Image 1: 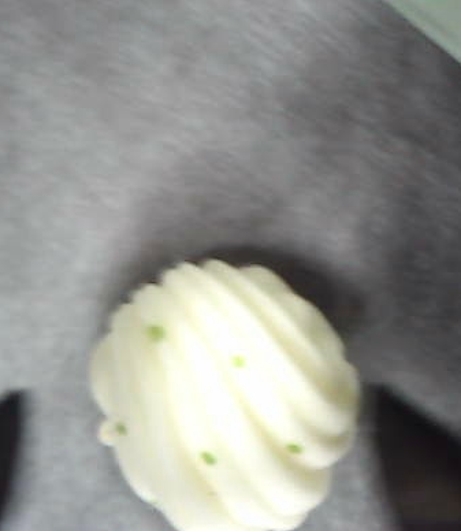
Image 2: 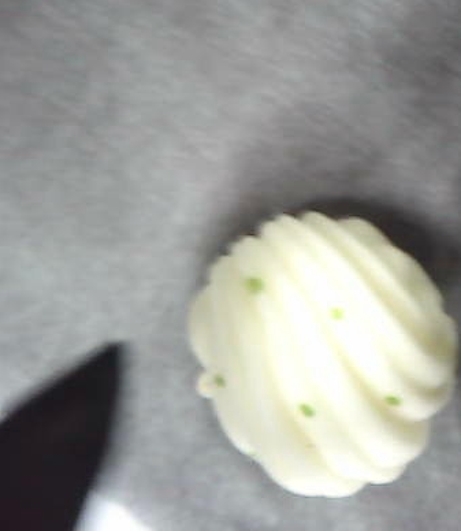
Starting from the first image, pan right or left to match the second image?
left
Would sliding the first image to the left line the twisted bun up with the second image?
no
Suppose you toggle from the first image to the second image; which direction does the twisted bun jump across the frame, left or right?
right
